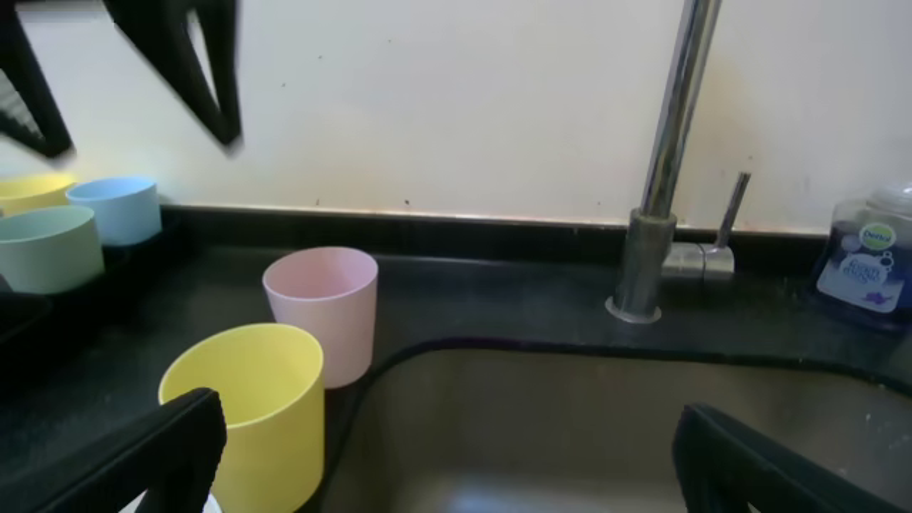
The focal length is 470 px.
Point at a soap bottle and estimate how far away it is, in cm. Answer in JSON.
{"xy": [869, 257], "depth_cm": 38.5}
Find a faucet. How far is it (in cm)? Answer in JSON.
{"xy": [670, 171], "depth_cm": 35.7}
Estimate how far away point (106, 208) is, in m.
0.43
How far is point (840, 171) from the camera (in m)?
0.44
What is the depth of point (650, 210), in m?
0.38
